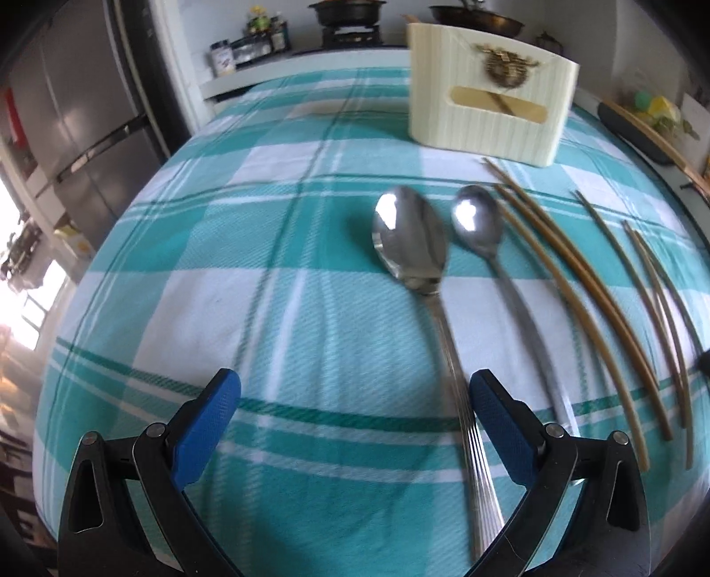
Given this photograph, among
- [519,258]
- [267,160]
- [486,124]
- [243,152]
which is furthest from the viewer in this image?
[243,152]

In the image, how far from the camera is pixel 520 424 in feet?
0.217

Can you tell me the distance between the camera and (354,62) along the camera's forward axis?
476 mm

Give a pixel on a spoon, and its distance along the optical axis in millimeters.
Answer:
(412, 248), 141 millimeters

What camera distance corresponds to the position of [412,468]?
92mm

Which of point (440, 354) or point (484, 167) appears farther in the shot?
point (484, 167)

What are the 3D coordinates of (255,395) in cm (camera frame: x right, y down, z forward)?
(-4.5, 4.7, 11.5)

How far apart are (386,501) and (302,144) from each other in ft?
0.984

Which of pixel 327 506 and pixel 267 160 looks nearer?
pixel 327 506

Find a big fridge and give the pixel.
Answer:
(75,129)

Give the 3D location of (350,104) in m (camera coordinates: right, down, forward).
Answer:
(-0.003, -0.270, 0.325)

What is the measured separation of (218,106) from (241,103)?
0.240 m

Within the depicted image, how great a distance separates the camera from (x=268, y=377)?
12.0 cm

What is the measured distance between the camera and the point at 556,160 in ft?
0.733

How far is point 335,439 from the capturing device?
10.2cm

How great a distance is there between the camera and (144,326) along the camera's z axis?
14.1 cm

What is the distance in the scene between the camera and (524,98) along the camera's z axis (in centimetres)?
15.9

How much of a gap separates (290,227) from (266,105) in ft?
1.194

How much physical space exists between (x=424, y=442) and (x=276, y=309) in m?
0.098
